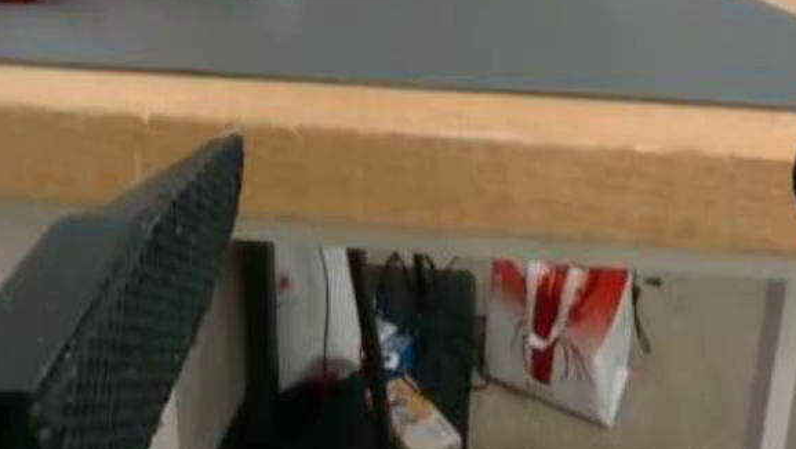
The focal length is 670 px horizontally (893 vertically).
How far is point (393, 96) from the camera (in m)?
0.199
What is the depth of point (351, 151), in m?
0.175
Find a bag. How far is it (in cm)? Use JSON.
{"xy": [560, 321], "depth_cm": 135.3}
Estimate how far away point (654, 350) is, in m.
1.625
